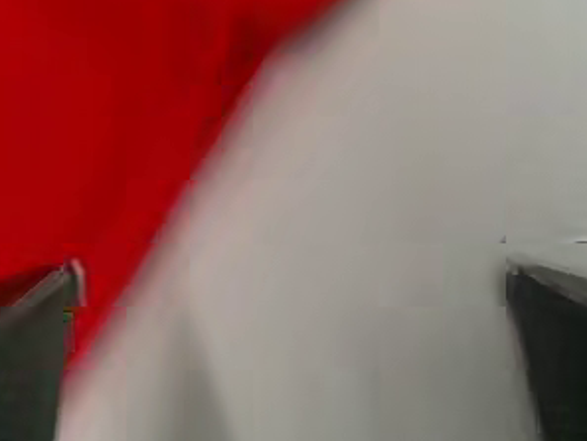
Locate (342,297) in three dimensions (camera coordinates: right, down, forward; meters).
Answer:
(0.007, 0.012, 0.120)

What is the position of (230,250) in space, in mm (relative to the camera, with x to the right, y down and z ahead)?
(-11, 5, 136)

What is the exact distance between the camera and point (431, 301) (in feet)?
0.363

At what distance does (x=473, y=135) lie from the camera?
116 millimetres

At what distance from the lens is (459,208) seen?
113mm

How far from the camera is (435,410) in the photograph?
105 mm

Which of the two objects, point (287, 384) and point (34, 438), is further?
point (287, 384)

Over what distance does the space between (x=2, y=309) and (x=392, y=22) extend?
3.27 inches

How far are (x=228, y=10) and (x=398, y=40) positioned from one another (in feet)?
0.108

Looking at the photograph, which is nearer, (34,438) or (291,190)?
(34,438)

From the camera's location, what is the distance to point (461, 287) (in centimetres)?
10.9

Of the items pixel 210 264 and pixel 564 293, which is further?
pixel 210 264

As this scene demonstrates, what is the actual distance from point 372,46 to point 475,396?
2.41 inches

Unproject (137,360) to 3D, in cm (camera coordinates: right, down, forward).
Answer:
(-2.9, 2.6, 14.0)

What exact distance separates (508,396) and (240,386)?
0.147 feet

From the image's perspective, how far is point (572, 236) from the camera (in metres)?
0.102

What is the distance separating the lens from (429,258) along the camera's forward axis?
0.113m

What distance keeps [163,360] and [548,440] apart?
6.9cm

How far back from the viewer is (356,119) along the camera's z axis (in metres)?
0.130

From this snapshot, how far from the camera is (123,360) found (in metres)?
0.142
